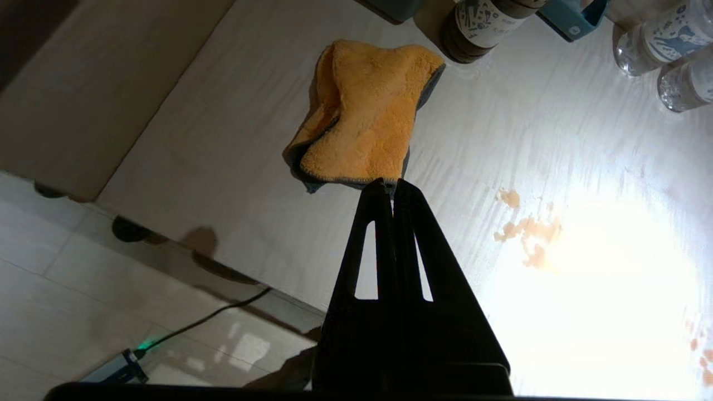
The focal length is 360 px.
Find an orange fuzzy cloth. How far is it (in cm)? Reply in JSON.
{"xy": [347, 148], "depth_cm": 33.8}
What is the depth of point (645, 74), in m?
0.52
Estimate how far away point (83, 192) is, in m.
0.28
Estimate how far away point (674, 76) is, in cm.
50.7
